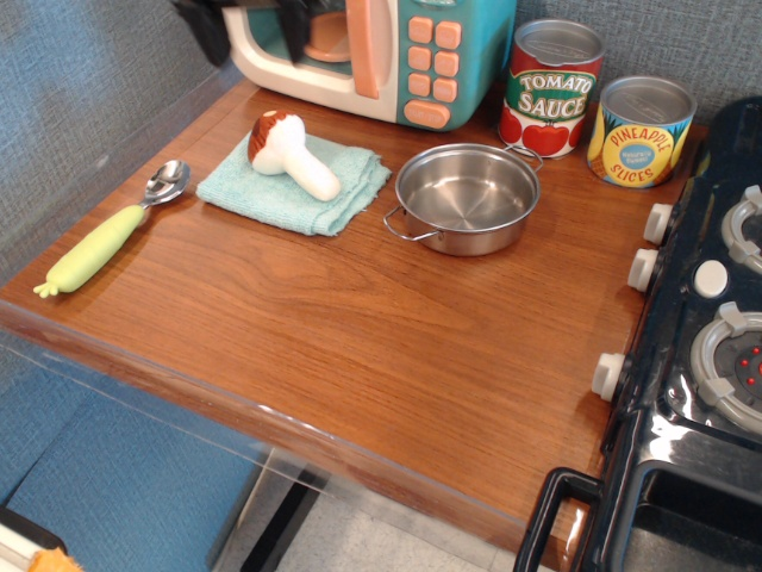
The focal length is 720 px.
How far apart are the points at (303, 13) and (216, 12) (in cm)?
6.8
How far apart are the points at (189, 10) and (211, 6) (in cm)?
1.5
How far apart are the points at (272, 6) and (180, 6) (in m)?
0.060
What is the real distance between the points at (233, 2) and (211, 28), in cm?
2.5
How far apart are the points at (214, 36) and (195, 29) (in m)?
0.015
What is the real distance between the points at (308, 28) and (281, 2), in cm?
3.9
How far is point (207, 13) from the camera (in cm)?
47.7
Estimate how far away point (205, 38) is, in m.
0.482
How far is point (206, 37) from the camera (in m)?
0.481
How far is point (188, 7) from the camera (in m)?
0.466
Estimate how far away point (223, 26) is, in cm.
50.1
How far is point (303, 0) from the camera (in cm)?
46.0
